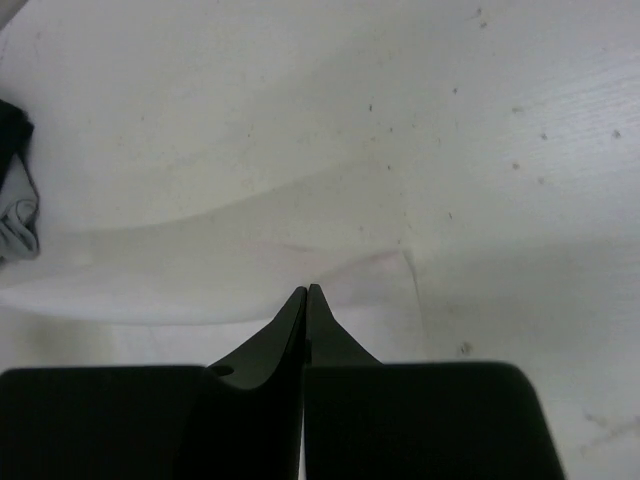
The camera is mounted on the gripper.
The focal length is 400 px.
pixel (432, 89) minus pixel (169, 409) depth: 20.1 cm
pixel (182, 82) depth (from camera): 34.1 cm
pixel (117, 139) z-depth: 39.6 cm
